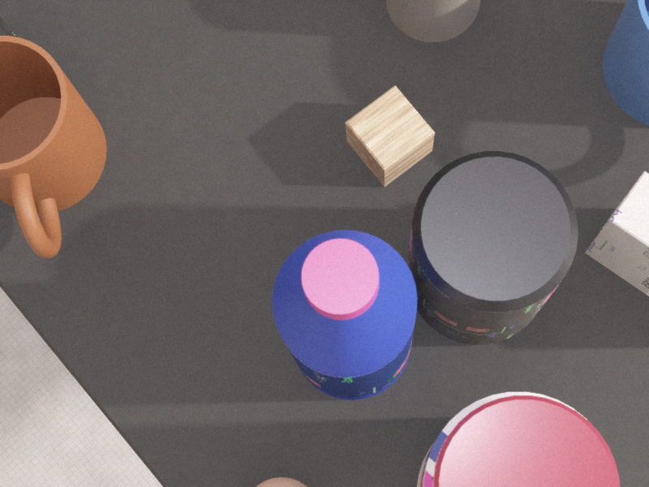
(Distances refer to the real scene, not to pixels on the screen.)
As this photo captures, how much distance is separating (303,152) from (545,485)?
25.5 cm

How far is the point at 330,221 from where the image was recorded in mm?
631

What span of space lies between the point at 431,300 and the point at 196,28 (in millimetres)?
225

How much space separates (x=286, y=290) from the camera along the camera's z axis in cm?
48.8

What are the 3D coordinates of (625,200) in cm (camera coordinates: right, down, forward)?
(14.4, -2.1, 55.2)

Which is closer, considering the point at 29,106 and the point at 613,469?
the point at 613,469

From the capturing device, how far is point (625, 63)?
1.960ft

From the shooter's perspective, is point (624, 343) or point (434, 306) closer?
point (434, 306)

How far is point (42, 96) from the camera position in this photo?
65.0cm

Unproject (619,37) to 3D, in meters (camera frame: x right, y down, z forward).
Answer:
(0.153, -0.106, 0.598)

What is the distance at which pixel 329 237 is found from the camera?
498mm

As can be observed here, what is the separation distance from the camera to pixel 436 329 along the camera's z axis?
605 millimetres

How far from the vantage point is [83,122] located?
59.6 cm

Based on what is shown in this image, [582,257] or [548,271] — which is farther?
[582,257]

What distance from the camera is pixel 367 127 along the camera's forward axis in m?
0.607

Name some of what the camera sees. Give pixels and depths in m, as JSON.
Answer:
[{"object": "cube", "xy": [389, 135], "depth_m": 0.605}, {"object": "bottle", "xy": [346, 312], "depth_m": 0.446}]

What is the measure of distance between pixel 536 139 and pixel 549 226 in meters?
0.135

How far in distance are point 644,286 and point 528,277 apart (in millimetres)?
124
